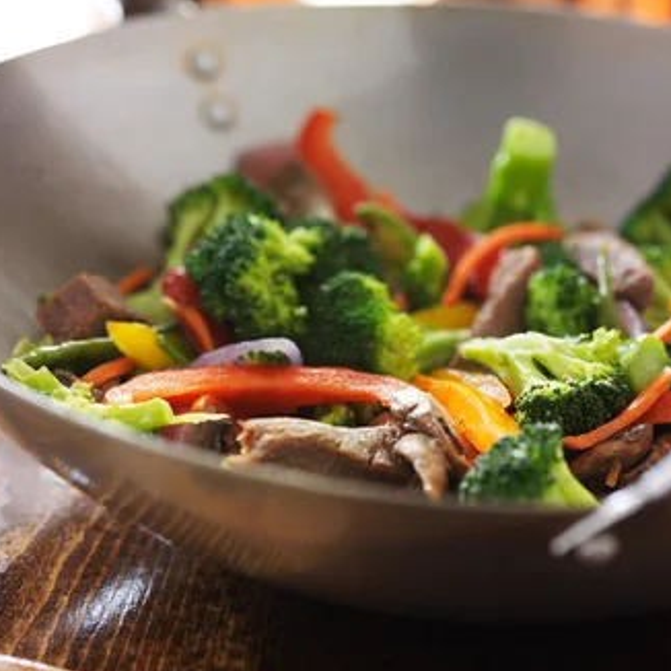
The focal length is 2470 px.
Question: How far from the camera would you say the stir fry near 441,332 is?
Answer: 65.2 cm

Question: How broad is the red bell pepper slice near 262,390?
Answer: 1.2 cm

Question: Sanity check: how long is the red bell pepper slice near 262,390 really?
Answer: 7.4 cm

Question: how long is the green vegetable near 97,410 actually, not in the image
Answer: 5.0 cm

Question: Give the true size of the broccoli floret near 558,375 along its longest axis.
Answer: 4.3 cm

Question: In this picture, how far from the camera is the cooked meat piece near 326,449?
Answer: 54.5 cm

